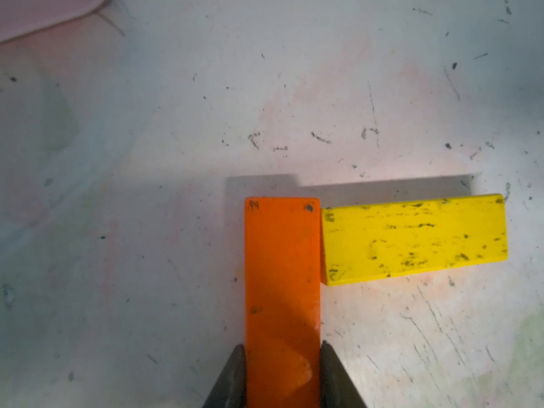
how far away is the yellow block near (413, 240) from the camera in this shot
Around 91 mm.

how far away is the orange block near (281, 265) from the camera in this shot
Around 80 mm.

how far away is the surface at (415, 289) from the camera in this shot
Around 104 mm.

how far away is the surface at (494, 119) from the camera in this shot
Around 116 mm.

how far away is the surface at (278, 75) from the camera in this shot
Around 101 mm.

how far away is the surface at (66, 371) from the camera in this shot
Around 84 mm.

